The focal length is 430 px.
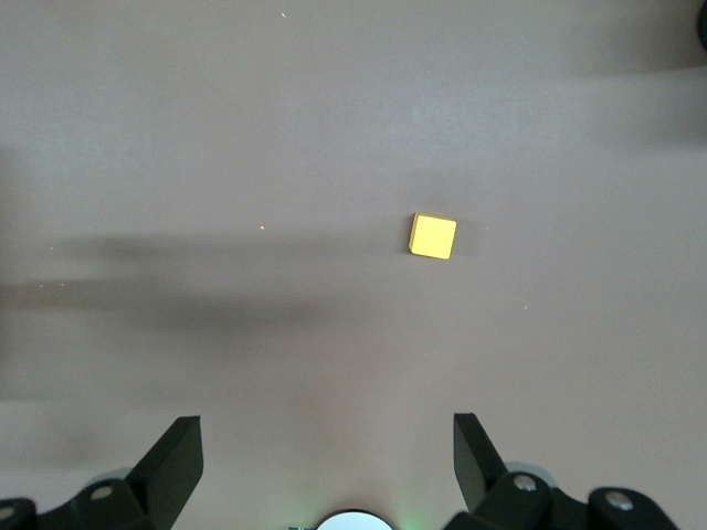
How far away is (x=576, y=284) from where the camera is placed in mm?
599

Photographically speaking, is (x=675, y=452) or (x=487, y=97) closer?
(x=487, y=97)

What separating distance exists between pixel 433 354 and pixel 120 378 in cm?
48.0

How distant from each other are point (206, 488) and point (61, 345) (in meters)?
0.32

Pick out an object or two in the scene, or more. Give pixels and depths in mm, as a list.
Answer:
- block [433,234]: 548 mm

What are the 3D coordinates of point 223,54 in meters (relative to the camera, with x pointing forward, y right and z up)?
(0.553, -0.173, 0.277)

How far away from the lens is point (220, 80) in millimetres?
560

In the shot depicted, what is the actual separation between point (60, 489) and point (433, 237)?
2.409 feet

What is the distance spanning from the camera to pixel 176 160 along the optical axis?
0.58 metres

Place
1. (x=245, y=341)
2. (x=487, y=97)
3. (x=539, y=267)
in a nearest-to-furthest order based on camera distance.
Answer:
(x=487, y=97), (x=539, y=267), (x=245, y=341)

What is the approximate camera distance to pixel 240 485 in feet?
2.26

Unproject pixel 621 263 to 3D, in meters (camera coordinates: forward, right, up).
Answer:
(0.590, 0.369, 0.005)

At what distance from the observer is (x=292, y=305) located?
62.1 centimetres

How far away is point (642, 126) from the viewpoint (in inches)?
21.71

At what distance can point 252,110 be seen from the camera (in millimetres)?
567

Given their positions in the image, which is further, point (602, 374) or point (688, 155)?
point (602, 374)

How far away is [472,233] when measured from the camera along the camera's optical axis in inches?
23.25

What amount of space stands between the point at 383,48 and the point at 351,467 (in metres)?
0.61
